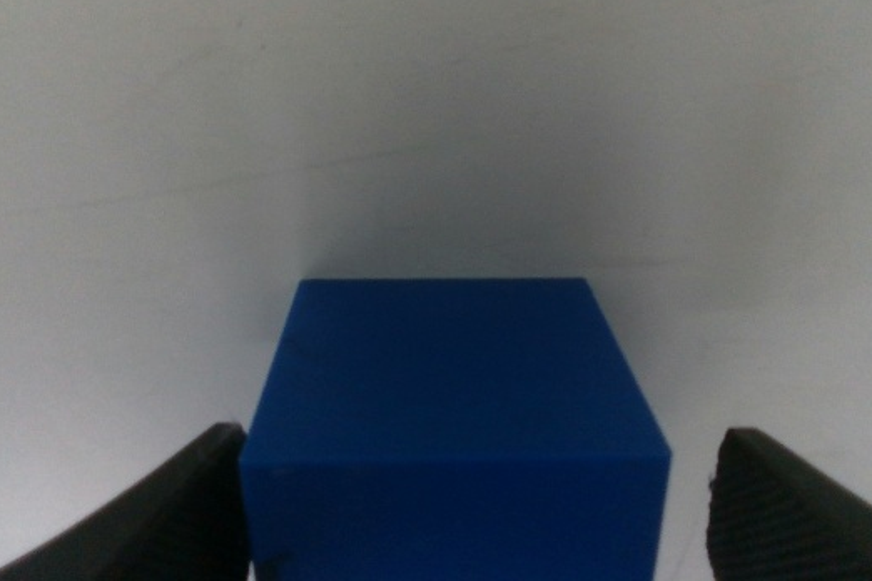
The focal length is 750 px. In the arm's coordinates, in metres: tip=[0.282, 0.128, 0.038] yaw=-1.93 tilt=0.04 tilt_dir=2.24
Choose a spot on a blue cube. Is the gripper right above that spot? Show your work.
Blue cube: pixel (453, 423)
Spot straight below the gripper: (486, 480)
Gap right in the picture ≈ -0.005 m
Gap up in the picture ≈ 0.017 m
Picture right, in the arm's axes = (cos(yaw), sin(yaw)) = (cos(-1.93), sin(-1.93)) = (-0.352, -0.936)
Picture up, in the arm's axes = (-sin(yaw), cos(yaw)) = (0.936, -0.352)
Move = gap right × picture right + gap up × picture up = -0.005 × (-0.352, -0.936) + 0.017 × (0.936, -0.352) = (0.018, -0.001) m
Target = tip + move = (0.282, 0.128) + (0.018, -0.001) = (0.300, 0.127) m
Distance to move = √(0.018² + (-0.001)²) = 0.018 m
Lined up (within 0.02 m)? 0.018 < 0.02, so yes
